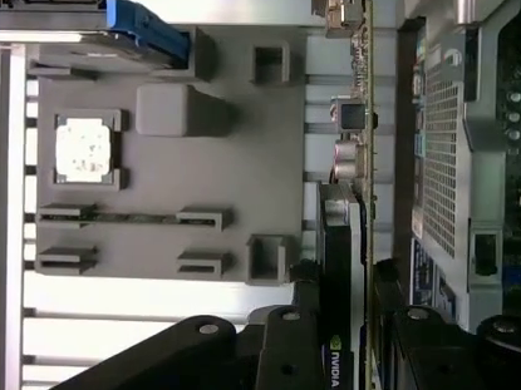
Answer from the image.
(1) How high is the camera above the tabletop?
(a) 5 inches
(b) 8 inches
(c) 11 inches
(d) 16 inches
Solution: d
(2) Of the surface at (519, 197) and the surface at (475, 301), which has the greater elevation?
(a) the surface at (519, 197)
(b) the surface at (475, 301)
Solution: b
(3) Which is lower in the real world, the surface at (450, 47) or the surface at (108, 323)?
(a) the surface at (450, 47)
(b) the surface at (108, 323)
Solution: b
